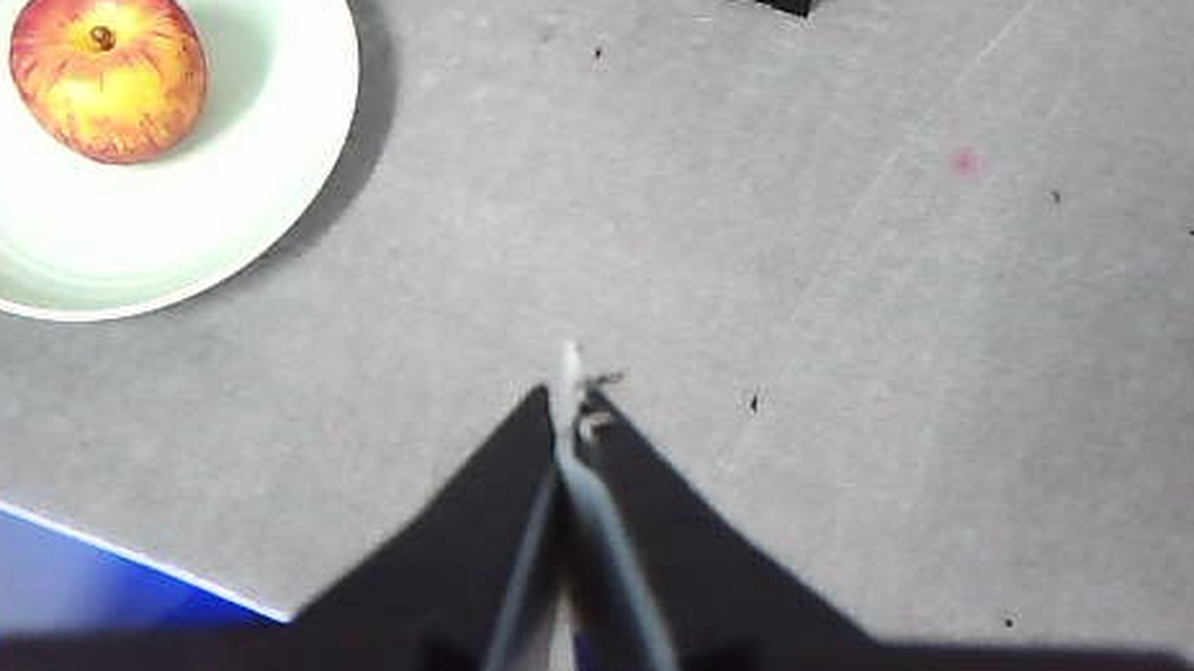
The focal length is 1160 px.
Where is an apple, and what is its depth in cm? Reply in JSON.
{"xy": [104, 47], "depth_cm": 44.5}
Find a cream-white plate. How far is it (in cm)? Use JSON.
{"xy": [29, 227], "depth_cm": 47.7}
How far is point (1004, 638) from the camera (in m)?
0.404
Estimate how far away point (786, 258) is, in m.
0.462
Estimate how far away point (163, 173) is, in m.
0.489
